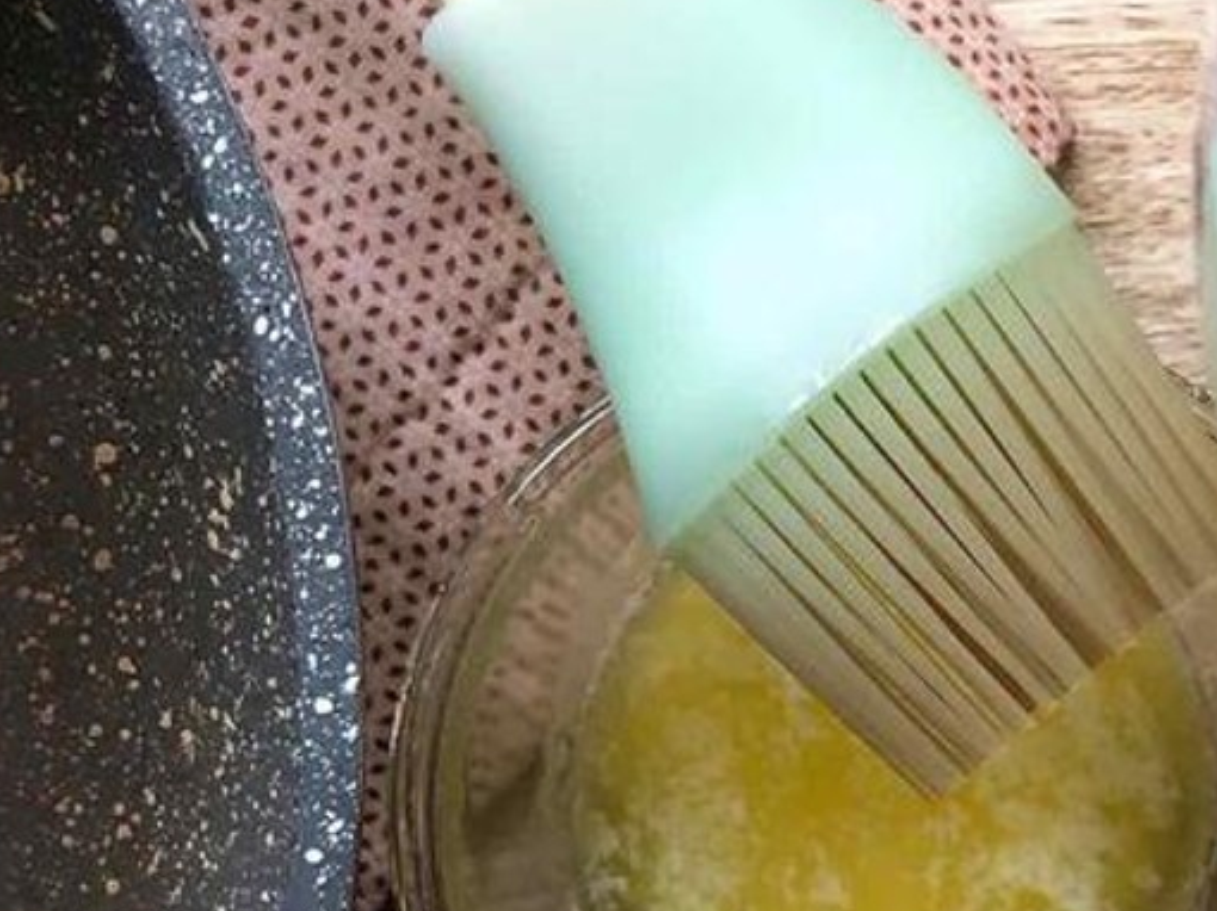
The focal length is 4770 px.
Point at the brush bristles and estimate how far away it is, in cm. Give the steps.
Location: (972, 516)
Opposite edges: (783, 664), (1172, 375)
Size in the image = √((1172 − 783)² + (664 − 375)²) = 485 px
Actual size ≈ 4.5 cm
Distance = focal length × actual size / size in the image = 4770 × 4.5 / 485 = 44.3 cm
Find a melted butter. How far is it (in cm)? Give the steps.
Location: (869, 862)
Opposite edges: (576, 828), (1194, 895)
Size in the image = √((1194 − 576)² + (895 − 828)²) = 622 px
Actual size ≈ 6.3 cm
Distance = focal length × actual size / size in the image = 4770 × 6.3 / 622 = 48.3 cm
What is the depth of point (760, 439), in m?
0.431
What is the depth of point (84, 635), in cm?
48.6
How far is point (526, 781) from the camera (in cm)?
48.4
